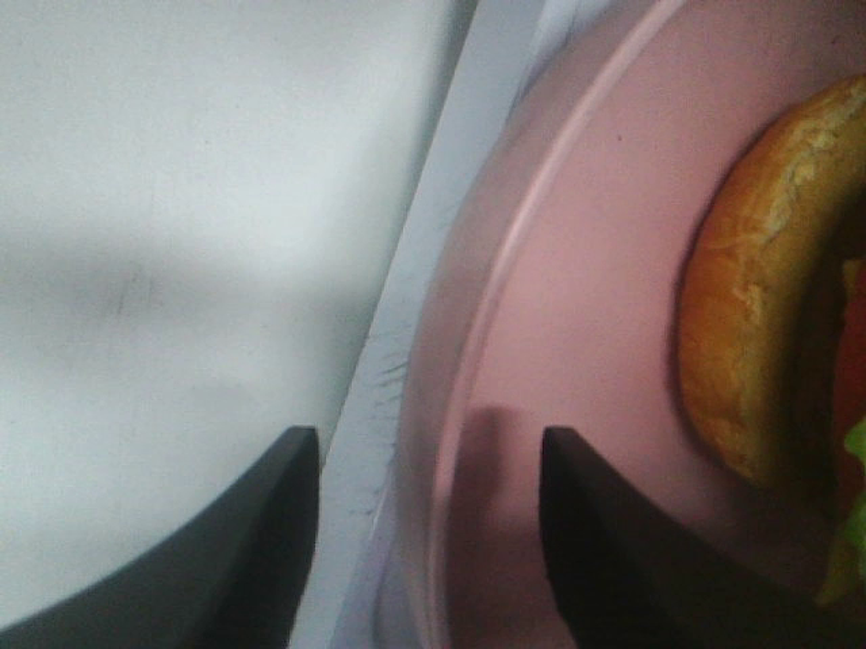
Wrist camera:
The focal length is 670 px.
Q: in the tool frame, how should the end effector translate to align with the salmon-pink plate at (582,271) (centimetres)? Number only. Count right and down as positive.
[3.6, -2.1]

Along the approach direction, how far must the gripper still advance to reach the salmon-pink plate at (582,271) (centimetres)? Number only.
5.1

gripper has to go right for the burger at (758,299)?
Yes.

Suppose you drive the end effector forward by 4 cm. Would you still come up short of the burger at (758,299)?
Yes.

